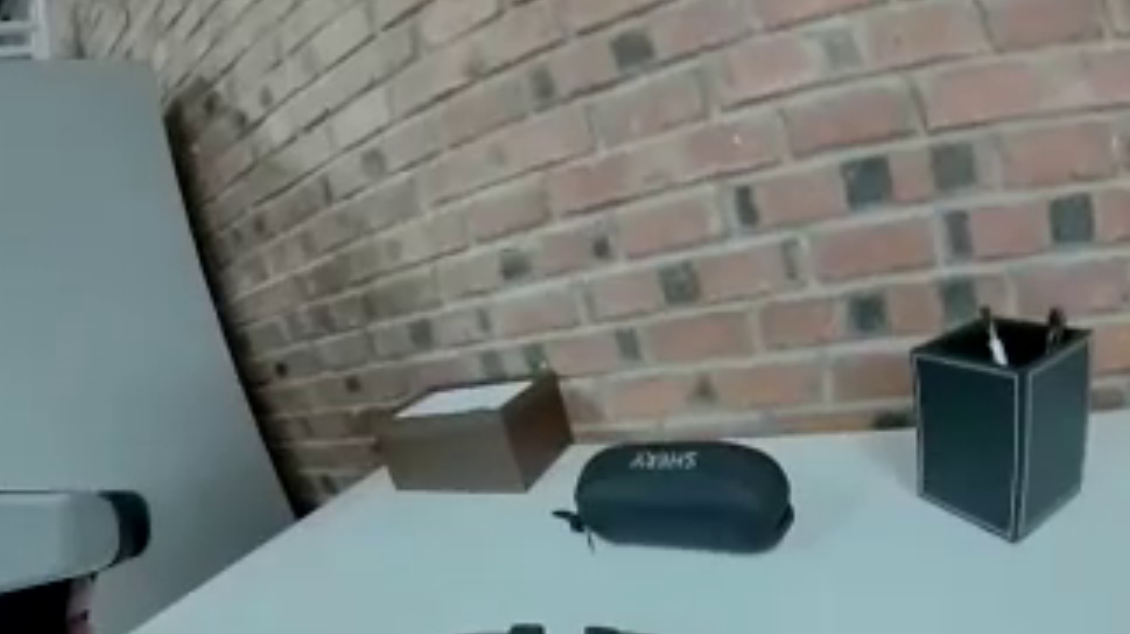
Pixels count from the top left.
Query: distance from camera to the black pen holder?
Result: 26.6 centimetres
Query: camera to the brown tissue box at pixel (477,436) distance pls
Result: 54.3 centimetres
